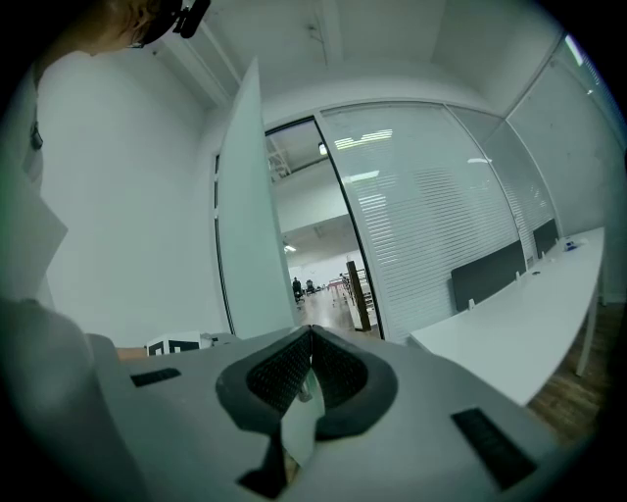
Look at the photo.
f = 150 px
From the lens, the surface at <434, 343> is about 0.475m away.
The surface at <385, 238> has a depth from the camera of 0.734m.
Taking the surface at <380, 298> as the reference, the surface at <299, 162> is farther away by 2.100m.
